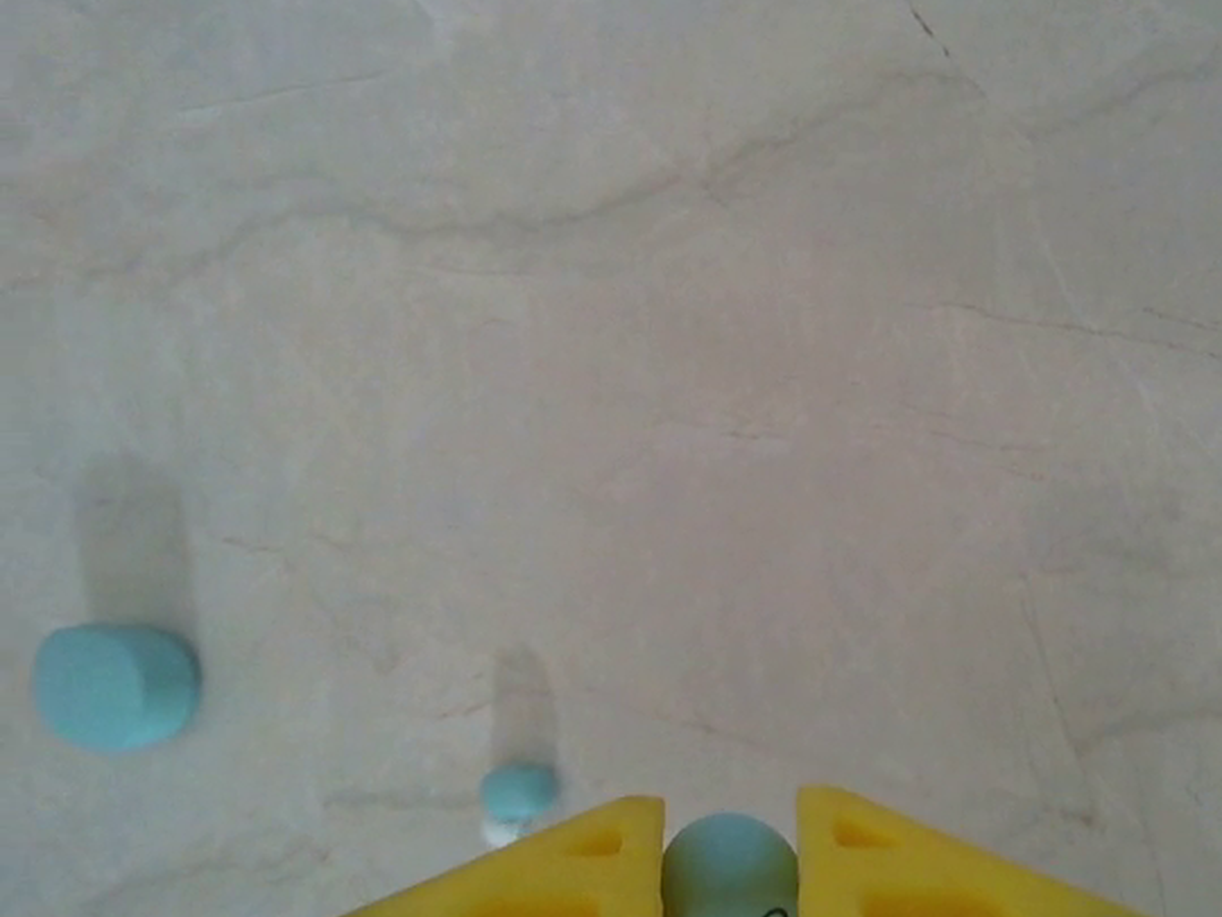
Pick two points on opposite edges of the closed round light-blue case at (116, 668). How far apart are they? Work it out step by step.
Actual size ≈ 4.3 cm
Edge pixels: (116, 623), (116, 750)
Apparent size = 750 - 623 = 127 px
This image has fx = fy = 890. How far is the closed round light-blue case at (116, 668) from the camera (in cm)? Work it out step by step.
Depth = focal length × actual size / apparent size = 890 × 4.3 / 127 = 30.1 cm
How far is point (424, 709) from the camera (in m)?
0.28
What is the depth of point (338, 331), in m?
0.30
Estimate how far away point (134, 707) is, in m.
0.29
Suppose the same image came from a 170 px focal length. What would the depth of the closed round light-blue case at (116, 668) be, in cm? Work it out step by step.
Depth = focal length × actual size / apparent size = 170 × 4.3 / 127 = 5.8 cm
